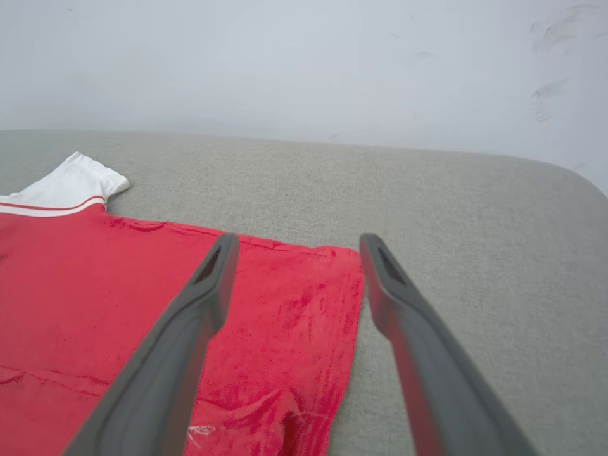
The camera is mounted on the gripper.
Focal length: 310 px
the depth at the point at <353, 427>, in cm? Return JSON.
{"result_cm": 19.4}
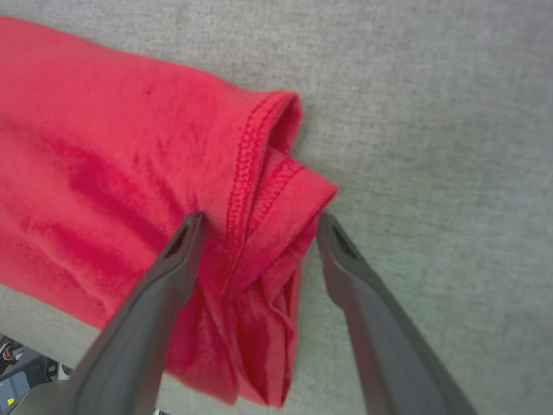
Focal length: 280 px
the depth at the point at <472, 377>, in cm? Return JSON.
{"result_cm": 10.9}
